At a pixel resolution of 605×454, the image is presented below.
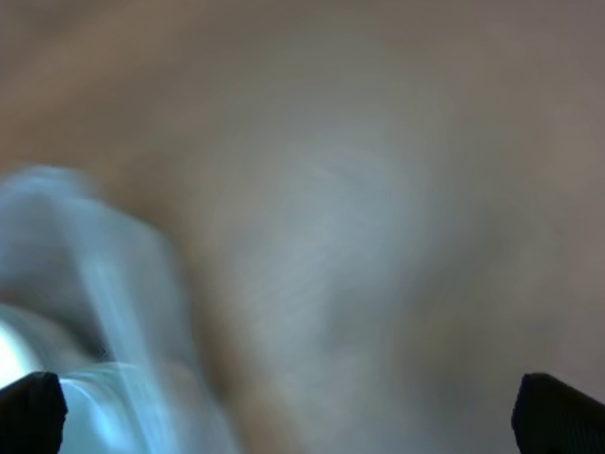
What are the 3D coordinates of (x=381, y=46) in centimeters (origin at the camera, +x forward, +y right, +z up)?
(38.2, 6.3, 14.5)

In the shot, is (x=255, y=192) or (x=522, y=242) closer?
(x=522, y=242)

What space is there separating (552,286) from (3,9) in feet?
1.781

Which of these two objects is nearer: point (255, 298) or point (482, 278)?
point (482, 278)

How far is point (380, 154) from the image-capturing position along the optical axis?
0.375 m

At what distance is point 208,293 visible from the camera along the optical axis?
38.9cm

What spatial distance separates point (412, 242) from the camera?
36.6 centimetres

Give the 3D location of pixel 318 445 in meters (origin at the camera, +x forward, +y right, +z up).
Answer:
(0.365, 0.012, -0.168)

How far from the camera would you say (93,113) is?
1.383 ft

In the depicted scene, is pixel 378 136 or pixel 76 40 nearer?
pixel 378 136

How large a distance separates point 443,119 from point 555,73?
0.284ft

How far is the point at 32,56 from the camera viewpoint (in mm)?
437

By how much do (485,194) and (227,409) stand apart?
26.1 cm

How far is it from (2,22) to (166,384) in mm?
402

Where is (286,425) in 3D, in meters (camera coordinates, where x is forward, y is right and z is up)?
(0.370, -0.013, -0.155)

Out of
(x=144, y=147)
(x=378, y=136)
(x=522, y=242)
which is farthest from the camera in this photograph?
(x=144, y=147)

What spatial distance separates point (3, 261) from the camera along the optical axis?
1.177 feet

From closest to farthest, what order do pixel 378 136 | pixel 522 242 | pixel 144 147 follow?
pixel 522 242
pixel 378 136
pixel 144 147

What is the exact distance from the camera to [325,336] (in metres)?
0.371

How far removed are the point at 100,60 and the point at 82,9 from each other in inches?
2.18

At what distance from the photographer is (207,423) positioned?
0.380 meters

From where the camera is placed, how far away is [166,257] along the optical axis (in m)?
0.398

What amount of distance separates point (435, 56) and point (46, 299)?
1.268 feet
